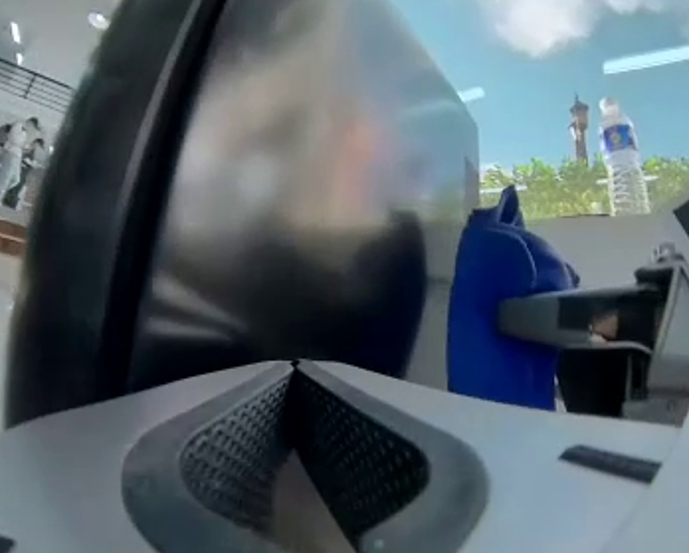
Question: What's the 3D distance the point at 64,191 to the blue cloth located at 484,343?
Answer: About 25.4 cm.

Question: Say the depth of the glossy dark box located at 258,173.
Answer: About 11.1 cm.

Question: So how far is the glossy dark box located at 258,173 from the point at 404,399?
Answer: It's about 9.8 cm.

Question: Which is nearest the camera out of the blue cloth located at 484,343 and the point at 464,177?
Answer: The blue cloth located at 484,343 is nearer.

